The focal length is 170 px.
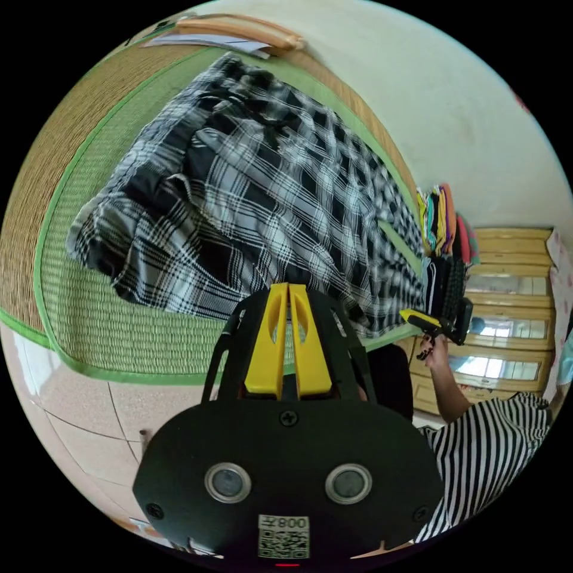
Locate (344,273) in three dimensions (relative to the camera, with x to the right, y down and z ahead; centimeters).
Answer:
(8.6, -2.8, 24.8)

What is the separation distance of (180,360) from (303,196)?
22.6 cm

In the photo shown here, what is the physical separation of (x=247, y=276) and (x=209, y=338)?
0.219ft

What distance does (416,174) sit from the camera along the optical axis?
2.232 ft

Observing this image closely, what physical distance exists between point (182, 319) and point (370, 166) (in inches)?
19.50

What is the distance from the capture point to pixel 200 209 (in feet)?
0.42

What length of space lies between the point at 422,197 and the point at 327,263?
1.06 meters

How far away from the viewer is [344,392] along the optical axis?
0.191 feet

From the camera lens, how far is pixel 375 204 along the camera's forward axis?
0.33 m

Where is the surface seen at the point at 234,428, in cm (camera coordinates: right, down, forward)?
(-1.8, 4.5, 4.2)

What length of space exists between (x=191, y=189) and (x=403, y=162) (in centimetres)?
106.0

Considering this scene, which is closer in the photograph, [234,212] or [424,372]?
[234,212]

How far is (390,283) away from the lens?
0.38 meters

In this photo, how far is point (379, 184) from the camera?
35.8cm

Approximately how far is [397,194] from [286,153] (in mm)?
512

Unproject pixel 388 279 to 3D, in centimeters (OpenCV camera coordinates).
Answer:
(24.8, -3.0, 37.3)

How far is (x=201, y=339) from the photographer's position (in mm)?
132

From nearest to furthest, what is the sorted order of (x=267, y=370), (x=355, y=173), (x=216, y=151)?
(x=267, y=370)
(x=216, y=151)
(x=355, y=173)

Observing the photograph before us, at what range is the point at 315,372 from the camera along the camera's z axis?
2.63 inches

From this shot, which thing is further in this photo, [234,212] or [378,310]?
[378,310]

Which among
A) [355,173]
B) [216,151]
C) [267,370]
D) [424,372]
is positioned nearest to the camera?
[267,370]

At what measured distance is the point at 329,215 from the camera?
0.23m
